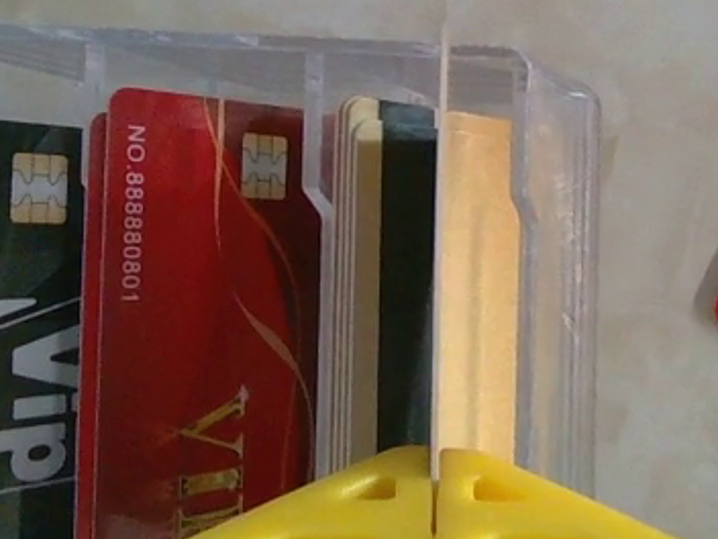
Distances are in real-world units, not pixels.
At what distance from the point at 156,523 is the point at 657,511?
4.04 inches

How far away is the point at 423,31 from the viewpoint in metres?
0.172

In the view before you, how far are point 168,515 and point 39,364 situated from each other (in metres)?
0.031

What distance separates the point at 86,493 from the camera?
12.6 cm

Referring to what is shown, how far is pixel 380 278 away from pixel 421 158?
0.069 ft

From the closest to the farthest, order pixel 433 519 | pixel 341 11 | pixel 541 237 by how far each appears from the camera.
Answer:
pixel 433 519 → pixel 541 237 → pixel 341 11

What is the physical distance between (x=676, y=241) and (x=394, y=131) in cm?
7.3

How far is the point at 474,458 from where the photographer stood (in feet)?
0.290

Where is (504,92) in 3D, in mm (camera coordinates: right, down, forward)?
(25, -30, 134)

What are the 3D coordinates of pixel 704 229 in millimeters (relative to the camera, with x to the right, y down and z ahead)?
(73, -8, 164)

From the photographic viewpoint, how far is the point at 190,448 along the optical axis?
0.133 m

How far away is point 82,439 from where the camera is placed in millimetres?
125

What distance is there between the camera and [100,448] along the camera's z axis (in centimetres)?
12.5

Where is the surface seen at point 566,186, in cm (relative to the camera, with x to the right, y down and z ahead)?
(4.2, -1.7, 16.1)

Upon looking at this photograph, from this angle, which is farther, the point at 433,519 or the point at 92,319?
the point at 92,319

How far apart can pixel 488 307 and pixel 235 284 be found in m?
0.044

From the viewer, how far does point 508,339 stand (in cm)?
14.6

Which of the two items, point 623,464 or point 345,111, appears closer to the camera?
point 345,111

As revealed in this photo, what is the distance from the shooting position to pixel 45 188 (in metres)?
0.131

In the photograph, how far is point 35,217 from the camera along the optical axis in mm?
130

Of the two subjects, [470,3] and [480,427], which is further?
[470,3]

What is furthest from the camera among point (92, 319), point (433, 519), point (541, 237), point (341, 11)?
point (341, 11)

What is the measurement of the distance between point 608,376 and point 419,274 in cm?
6.1
